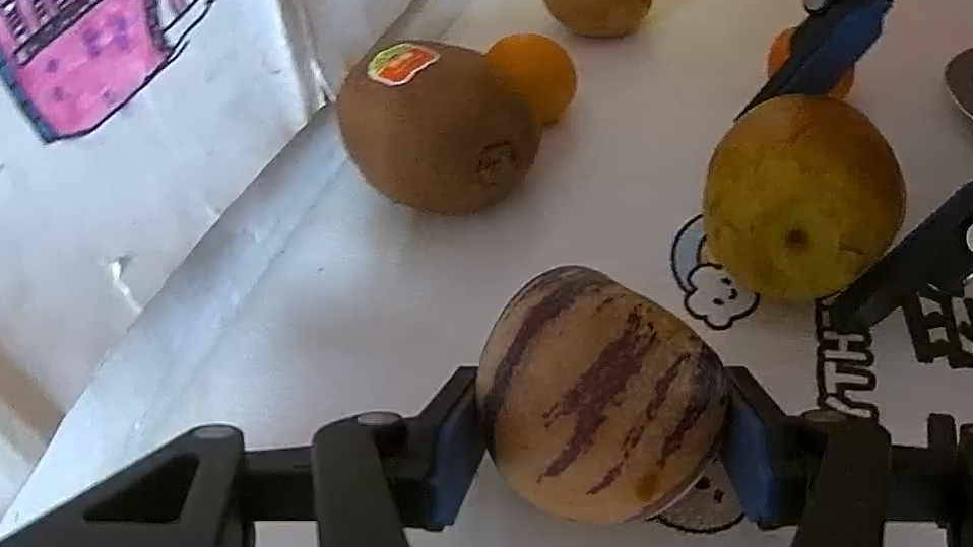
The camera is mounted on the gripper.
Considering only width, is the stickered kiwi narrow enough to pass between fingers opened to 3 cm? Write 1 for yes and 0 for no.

0

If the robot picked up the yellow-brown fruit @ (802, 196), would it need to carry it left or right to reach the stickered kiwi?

left

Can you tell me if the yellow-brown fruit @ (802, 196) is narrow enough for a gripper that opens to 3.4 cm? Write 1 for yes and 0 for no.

0

